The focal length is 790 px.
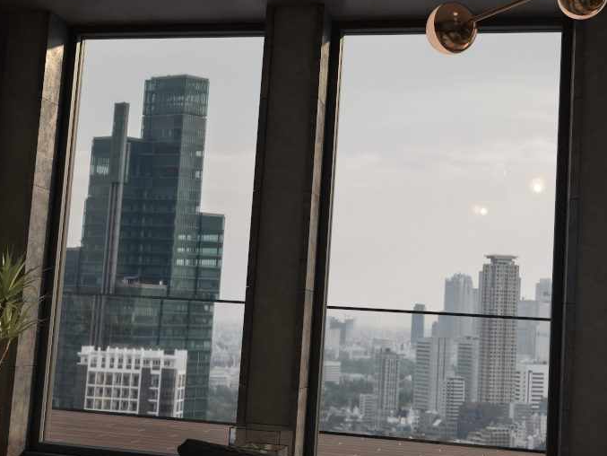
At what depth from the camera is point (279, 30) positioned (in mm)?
5134

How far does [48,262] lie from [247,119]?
1693mm

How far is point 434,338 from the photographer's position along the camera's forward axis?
192 inches

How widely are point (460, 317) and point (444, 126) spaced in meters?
1.22

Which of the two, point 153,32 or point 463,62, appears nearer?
point 463,62

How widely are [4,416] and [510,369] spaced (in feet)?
10.7

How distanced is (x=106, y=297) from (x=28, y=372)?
0.71 m

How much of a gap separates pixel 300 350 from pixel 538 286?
1.50 meters

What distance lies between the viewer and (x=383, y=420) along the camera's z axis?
4889mm

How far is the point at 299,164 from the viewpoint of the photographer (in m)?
4.97

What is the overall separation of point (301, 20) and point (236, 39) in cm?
59

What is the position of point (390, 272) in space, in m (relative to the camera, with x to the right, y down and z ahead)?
(0.55, 0.28, 5.01)

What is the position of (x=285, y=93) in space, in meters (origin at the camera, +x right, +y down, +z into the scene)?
(-0.11, -0.85, 5.06)

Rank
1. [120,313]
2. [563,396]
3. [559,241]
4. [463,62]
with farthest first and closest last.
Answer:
1. [120,313]
2. [463,62]
3. [559,241]
4. [563,396]

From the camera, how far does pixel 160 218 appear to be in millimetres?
5444

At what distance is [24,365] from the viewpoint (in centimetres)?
532

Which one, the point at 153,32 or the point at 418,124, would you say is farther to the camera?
the point at 153,32

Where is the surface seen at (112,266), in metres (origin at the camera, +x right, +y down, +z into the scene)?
(-1.31, 0.26, 5.48)

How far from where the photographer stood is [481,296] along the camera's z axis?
4.85 metres

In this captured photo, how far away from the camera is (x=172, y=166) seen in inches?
216

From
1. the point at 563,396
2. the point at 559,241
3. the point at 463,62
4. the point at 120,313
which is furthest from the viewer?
the point at 120,313

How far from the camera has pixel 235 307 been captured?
5.22 m

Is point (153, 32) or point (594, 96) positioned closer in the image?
point (594, 96)
